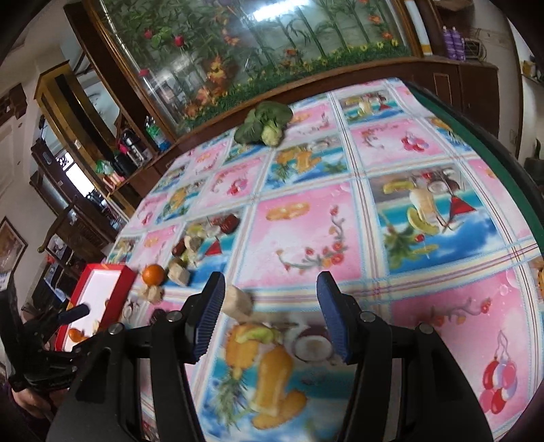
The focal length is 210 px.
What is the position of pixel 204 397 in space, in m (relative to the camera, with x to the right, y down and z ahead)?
(-0.056, 0.149, 0.127)

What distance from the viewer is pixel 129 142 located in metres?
1.495

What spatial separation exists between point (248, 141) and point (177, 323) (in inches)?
17.20

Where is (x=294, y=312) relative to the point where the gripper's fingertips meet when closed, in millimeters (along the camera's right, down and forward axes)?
(19, 35, 29)

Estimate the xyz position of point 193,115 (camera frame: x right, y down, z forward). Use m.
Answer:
(-0.536, -0.766, 1.269)

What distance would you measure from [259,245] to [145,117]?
1737mm

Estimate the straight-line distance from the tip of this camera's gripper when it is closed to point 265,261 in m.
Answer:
0.080

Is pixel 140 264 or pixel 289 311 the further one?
pixel 140 264

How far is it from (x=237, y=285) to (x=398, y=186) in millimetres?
199

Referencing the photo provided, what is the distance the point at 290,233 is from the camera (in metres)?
0.220

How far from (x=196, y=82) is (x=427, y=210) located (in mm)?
1457

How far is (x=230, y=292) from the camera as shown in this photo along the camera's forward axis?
0.168 m

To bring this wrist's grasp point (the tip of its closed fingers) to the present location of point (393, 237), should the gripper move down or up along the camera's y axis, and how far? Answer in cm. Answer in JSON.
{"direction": "up", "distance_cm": 2.5}

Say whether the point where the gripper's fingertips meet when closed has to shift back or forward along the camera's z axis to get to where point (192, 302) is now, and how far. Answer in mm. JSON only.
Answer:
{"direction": "back", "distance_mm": 42}

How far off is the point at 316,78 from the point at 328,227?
3.628ft

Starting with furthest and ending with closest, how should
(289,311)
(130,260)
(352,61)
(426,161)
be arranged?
(352,61) → (130,260) → (426,161) → (289,311)

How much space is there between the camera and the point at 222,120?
1.210 meters

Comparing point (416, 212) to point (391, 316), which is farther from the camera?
point (416, 212)

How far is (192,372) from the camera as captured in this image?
14.9 centimetres

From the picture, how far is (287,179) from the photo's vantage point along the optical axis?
0.958 ft

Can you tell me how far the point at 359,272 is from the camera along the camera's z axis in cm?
15.5

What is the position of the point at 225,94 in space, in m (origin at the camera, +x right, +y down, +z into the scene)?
(-0.289, -0.844, 1.147)

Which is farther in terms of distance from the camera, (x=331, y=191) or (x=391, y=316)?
(x=331, y=191)

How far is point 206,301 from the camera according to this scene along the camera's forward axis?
0.289 ft

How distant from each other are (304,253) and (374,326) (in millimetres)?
128

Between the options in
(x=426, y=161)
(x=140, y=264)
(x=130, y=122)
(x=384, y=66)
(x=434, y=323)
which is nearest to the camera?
(x=434, y=323)

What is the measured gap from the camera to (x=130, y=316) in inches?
9.56
